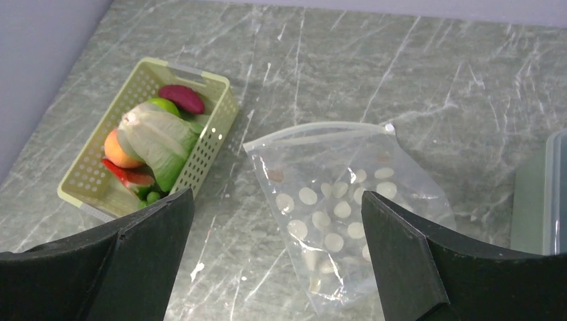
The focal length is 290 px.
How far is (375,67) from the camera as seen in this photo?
1.834 ft

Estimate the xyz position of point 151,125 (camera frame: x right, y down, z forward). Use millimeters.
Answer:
(-190, -47, 399)

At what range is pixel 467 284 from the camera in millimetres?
61

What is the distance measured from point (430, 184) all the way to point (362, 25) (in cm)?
35.8

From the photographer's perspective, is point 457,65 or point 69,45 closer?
point 457,65

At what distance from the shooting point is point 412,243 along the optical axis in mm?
88

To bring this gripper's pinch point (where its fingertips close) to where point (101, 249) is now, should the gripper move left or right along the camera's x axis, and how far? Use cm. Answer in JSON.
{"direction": "left", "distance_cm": 4.4}

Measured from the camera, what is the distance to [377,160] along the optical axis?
0.482 meters

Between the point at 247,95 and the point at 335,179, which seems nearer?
the point at 335,179

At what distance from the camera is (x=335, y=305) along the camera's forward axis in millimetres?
363

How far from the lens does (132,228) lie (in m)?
0.092

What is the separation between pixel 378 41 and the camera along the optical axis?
1.898 feet

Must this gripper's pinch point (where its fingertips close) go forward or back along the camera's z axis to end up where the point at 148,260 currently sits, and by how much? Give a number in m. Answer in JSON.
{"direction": "back", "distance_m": 0.048}

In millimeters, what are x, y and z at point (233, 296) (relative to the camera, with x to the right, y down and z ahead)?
(-88, 217, 457)

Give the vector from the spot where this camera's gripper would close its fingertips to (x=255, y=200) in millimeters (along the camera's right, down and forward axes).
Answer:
(-53, 54, 357)

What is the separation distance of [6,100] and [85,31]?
0.255 metres

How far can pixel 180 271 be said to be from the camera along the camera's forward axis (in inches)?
19.13

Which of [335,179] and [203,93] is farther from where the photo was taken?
[203,93]

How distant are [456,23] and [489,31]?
6.1 centimetres

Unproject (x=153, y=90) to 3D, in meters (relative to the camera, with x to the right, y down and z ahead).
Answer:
(-0.282, -0.143, 0.602)

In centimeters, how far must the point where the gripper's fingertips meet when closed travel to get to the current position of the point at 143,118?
32.2

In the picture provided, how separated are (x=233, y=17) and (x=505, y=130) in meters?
0.598

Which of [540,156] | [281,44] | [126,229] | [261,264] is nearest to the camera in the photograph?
[126,229]

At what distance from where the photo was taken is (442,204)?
1.402 feet

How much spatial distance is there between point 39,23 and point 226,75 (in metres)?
0.451

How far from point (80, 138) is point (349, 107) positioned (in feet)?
1.890

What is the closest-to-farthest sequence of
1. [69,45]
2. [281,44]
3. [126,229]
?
1. [126,229]
2. [281,44]
3. [69,45]
